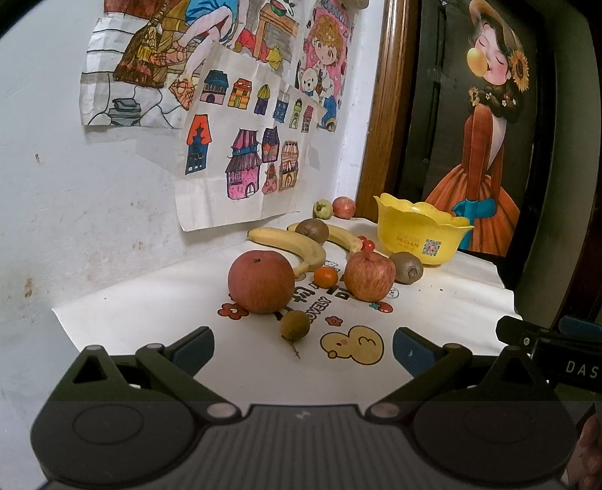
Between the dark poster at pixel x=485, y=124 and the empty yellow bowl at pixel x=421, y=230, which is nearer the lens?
The empty yellow bowl.
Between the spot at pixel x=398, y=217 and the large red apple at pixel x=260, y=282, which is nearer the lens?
The large red apple at pixel x=260, y=282.
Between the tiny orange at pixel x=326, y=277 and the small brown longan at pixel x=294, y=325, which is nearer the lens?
The small brown longan.
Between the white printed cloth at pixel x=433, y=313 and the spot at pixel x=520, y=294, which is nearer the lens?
The white printed cloth at pixel x=433, y=313.
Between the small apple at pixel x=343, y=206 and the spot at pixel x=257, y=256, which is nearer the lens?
The spot at pixel x=257, y=256.
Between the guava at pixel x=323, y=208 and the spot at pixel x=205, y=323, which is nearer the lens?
The spot at pixel x=205, y=323.
